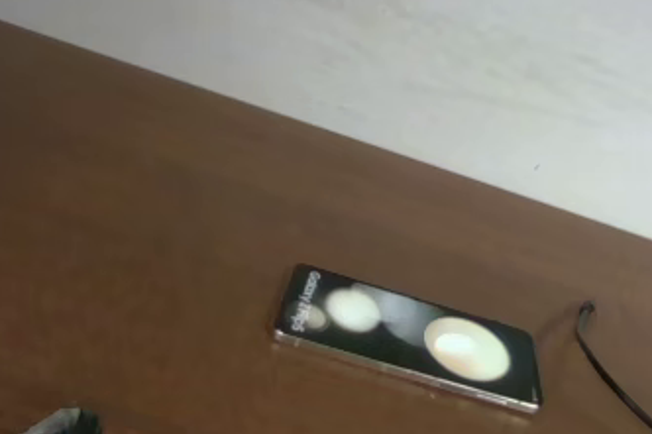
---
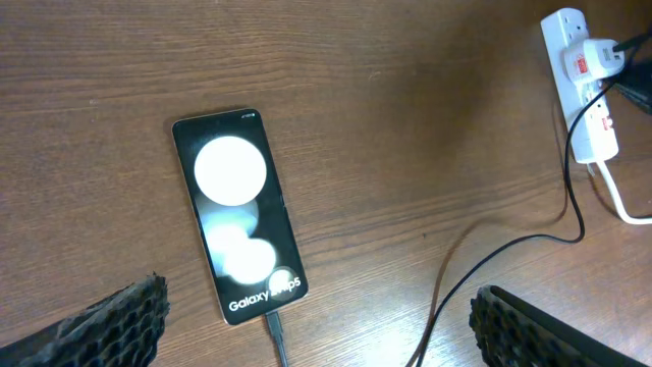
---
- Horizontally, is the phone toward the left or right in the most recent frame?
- left
